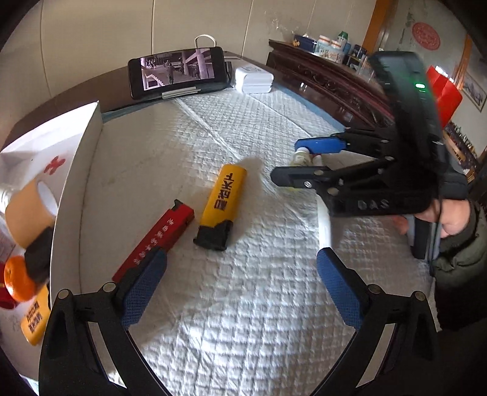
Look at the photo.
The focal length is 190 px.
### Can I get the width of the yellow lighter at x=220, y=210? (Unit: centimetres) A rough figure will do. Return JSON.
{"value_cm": 2}

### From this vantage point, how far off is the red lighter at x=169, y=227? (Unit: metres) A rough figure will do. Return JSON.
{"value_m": 0.12}

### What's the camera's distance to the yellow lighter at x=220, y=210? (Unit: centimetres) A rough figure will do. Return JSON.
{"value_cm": 14}

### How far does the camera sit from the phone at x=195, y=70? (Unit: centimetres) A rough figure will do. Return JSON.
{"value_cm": 24}

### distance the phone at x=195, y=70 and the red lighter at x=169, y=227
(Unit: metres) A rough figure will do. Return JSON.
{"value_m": 0.26}

